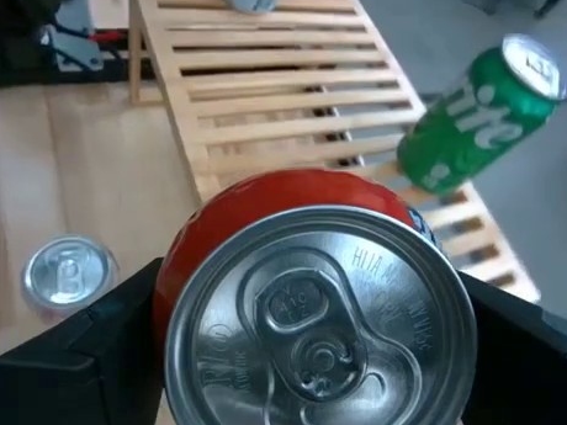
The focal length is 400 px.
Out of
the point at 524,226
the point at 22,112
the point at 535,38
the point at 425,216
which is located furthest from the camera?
the point at 535,38

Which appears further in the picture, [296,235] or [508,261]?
[508,261]

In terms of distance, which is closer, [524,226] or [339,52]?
[339,52]

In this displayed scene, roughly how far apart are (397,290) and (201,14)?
1.215 feet

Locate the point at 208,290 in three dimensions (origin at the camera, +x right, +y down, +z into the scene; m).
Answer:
(-0.012, 0.013, 0.066)

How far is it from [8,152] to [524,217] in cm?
207.4

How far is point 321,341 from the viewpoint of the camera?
69mm

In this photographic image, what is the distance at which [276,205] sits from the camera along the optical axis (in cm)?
6.9

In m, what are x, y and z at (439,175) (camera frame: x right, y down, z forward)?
(0.124, -0.030, 0.322)

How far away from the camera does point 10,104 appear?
44.7cm

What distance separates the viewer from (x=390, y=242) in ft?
0.226

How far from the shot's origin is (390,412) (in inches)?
2.83

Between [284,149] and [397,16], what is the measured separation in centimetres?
247.3

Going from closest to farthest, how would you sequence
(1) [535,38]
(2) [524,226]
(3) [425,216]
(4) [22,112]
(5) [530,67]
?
1. (5) [530,67]
2. (3) [425,216]
3. (4) [22,112]
4. (2) [524,226]
5. (1) [535,38]

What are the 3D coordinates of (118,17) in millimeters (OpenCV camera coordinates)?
(-229, -272, 551)

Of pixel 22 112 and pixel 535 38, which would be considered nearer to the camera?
pixel 22 112

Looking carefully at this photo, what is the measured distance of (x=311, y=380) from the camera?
69 mm

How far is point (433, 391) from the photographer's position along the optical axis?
0.072 meters

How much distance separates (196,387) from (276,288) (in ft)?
0.070

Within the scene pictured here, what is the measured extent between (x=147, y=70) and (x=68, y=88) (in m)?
0.098

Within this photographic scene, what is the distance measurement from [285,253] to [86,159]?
1.456ft

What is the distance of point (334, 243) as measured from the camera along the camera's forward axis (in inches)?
2.70

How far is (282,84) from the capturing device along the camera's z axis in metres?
0.358
